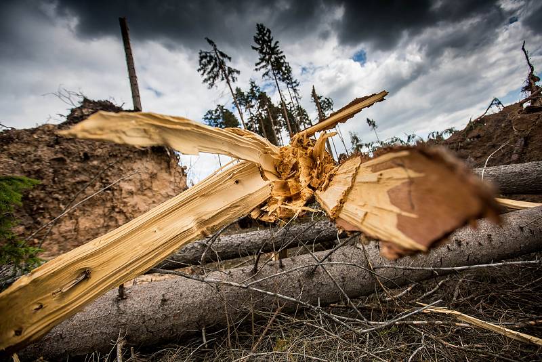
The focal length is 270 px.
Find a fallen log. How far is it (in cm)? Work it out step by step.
Location: (253, 244)
Edges: (156, 266), (337, 229)
Size in pixels = √((337 − 156)² + (266 − 229)²) = 185 px
Real size ≈ 156.8 cm
Distance = focal length × real size ÷ size in pixels = 270 × 156.8 ÷ 185 = 228.8 cm
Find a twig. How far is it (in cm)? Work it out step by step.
Location: (258, 291)
Edges: (152, 268), (358, 331)
Size in pixels = √((358 − 152)² + (331 − 268)²) = 215 px
Real size ≈ 97.5 cm
Distance = focal length × real size ÷ size in pixels = 270 × 97.5 ÷ 215 = 122.4 cm
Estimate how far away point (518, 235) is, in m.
1.87
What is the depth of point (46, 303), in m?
0.87
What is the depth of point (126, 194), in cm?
345.2
